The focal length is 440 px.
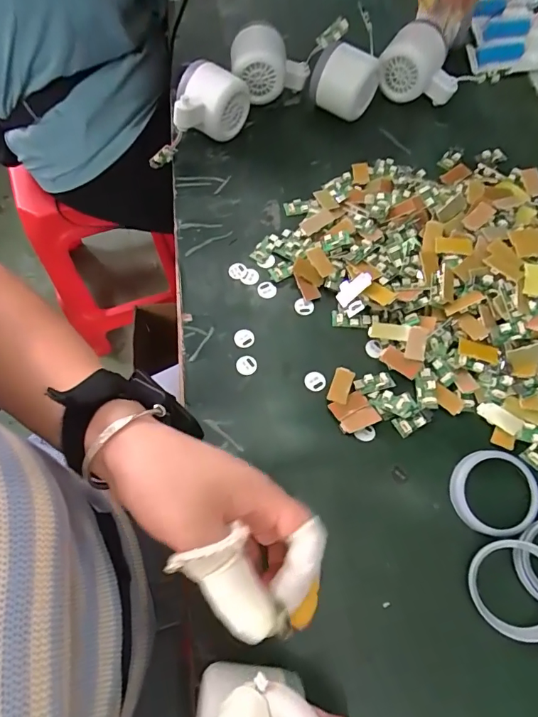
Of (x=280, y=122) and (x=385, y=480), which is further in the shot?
(x=280, y=122)

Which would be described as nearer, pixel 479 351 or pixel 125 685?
pixel 125 685

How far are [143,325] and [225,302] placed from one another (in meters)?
0.68

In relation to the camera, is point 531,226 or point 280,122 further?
point 280,122

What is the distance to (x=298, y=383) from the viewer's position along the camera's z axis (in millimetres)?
359

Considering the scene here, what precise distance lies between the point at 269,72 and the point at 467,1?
0.735 ft

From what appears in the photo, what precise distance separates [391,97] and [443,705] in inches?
22.33

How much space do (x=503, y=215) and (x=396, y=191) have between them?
0.325 feet

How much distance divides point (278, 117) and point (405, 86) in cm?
14.2

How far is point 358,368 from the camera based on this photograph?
0.37 m

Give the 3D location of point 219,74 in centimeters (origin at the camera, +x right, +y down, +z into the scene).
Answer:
(-4.9, -28.0, 43.6)

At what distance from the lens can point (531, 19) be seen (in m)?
0.58

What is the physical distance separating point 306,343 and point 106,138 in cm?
50.0

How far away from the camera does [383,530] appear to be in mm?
317

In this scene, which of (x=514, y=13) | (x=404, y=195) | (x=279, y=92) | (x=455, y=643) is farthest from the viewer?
(x=514, y=13)

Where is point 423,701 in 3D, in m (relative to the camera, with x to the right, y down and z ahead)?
(0.098, 0.218, 0.281)

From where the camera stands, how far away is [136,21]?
0.62 m

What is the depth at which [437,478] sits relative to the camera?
0.33 metres

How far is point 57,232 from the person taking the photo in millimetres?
820

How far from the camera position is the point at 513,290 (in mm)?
373

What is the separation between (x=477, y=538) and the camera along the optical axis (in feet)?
1.03

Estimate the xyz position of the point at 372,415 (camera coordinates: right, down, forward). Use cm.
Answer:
(8.0, 4.5, 34.6)

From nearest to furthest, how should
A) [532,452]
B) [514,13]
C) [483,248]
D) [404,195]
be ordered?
[532,452]
[483,248]
[404,195]
[514,13]
